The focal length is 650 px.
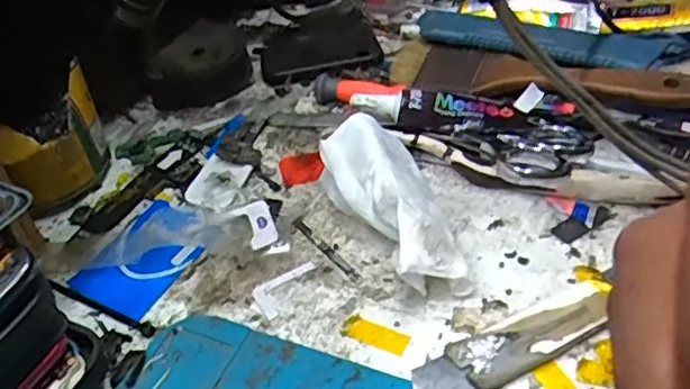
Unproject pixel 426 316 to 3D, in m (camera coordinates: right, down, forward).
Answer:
(0.032, 0.048, 0.256)

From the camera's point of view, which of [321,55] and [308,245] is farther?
[321,55]

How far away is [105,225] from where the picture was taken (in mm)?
304

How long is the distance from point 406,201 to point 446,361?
65mm

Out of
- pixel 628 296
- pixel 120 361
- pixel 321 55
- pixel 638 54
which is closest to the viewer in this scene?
pixel 628 296

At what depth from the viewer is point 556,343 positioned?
23.6 cm

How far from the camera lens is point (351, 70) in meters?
0.394

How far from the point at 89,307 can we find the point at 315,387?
105 mm

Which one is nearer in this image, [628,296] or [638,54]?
[628,296]

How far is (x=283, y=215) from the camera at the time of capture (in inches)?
11.94

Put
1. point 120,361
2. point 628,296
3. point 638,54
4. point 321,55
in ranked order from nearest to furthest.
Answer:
point 628,296 → point 120,361 → point 638,54 → point 321,55

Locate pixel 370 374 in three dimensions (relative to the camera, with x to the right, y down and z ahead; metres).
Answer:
(0.009, 0.065, 0.237)

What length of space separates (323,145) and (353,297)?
0.079 meters

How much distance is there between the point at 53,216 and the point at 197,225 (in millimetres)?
77

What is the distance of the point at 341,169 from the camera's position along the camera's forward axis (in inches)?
11.71

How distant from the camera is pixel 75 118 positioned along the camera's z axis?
306 mm

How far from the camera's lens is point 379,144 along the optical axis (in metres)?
0.290

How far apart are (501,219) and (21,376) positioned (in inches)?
7.84

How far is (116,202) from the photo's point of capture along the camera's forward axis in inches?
12.42

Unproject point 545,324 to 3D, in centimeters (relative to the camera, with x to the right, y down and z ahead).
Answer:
(7.5, 4.8, 24.3)

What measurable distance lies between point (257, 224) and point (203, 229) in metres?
0.024

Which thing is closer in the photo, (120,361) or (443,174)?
(120,361)

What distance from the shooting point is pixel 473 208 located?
0.301 meters
